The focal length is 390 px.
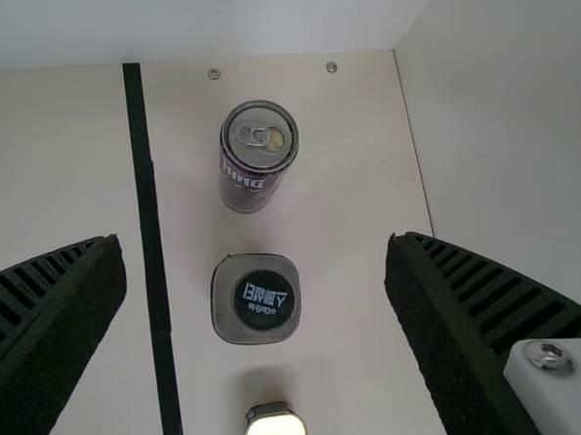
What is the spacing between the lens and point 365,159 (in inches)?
17.65

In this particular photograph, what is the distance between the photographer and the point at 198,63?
43.2 centimetres

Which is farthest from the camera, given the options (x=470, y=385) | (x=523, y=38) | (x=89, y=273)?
(x=523, y=38)

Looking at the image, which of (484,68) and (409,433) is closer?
(484,68)

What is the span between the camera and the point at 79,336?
0.283 ft

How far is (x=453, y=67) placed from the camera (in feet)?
1.259

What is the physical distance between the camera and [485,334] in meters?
0.073

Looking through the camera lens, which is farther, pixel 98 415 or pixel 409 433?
pixel 409 433

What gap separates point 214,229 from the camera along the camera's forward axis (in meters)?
0.402

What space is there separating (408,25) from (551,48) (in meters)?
0.192

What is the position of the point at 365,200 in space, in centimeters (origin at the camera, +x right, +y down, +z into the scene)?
(8.5, -1.9, 43.9)

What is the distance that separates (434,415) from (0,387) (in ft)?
1.459

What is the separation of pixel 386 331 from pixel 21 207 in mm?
396

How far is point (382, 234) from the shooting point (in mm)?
435

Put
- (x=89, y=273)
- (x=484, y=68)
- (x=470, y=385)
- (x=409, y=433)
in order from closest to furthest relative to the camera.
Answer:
(x=470, y=385)
(x=89, y=273)
(x=484, y=68)
(x=409, y=433)

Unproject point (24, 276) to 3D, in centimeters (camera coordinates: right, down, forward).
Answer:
(-6.2, 1.4, 8.7)

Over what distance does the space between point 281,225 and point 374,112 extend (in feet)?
0.589

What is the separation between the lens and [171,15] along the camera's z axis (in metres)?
0.360

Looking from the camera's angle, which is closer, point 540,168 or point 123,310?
point 540,168

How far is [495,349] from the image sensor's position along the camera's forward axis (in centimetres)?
7.1

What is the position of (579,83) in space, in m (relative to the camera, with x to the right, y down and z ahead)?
(0.199, -0.092, 0.266)

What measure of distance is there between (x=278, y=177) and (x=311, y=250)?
14.3 centimetres

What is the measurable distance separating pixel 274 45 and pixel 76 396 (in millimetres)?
415
